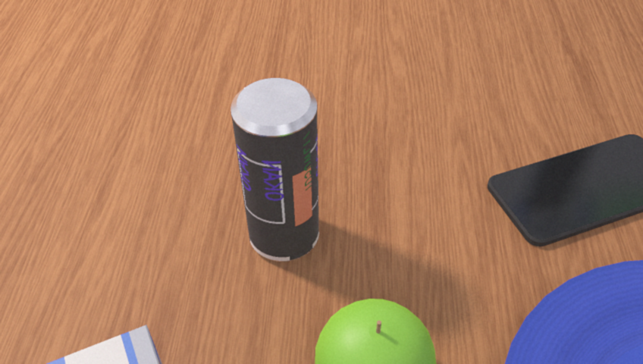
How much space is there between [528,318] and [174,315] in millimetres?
239

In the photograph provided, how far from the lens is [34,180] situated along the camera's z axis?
533 millimetres

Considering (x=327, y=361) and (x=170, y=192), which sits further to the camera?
(x=170, y=192)

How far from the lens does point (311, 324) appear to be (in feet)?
1.443

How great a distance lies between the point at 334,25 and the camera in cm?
68.1

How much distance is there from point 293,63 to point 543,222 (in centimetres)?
28.8

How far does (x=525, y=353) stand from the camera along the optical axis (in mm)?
409

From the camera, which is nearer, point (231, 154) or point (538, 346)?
point (538, 346)

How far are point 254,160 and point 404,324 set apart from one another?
0.133m

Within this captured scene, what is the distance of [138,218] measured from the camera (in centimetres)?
50.4

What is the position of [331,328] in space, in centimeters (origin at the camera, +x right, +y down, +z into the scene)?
(0.6, 8.5, 37.4)

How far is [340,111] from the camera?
588 mm

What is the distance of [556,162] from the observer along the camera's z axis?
53.1 cm

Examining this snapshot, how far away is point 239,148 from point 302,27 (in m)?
0.313

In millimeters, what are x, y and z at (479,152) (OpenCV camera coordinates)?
(135, -25, 551)

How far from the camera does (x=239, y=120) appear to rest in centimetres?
38.4

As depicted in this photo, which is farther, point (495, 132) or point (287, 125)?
point (495, 132)
